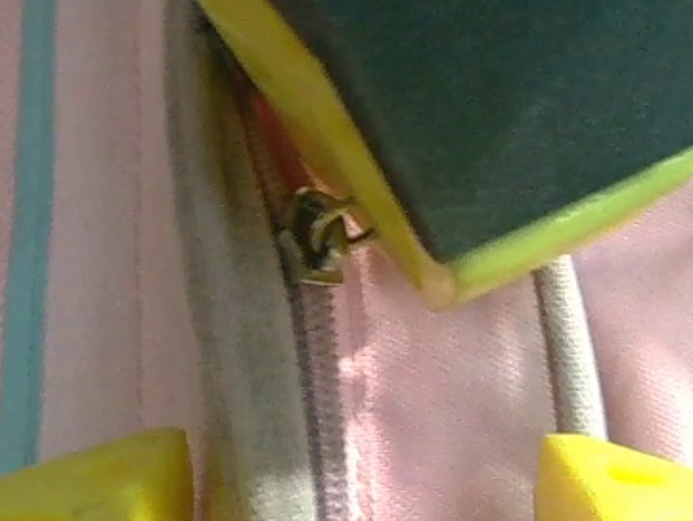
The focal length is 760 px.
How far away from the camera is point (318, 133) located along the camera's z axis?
0.266ft

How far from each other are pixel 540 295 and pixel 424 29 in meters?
0.070

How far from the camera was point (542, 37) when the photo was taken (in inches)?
2.31

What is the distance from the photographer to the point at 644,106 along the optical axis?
7.0 cm

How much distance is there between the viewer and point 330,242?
10.1cm

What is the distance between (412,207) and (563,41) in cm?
1.9

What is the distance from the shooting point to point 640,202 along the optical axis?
80 mm

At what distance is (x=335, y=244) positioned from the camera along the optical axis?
0.331ft

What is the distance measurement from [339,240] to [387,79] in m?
0.048

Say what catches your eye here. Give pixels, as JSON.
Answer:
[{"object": "grey strip", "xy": [35, 215]}, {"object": "zip track", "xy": [332, 481]}]

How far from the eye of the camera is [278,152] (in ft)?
0.344

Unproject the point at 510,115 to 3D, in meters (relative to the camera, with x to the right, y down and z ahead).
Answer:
(0.014, -0.012, 0.062)

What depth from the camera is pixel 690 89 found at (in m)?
0.073

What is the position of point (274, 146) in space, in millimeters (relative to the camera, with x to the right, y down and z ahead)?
(-10, -16, 105)
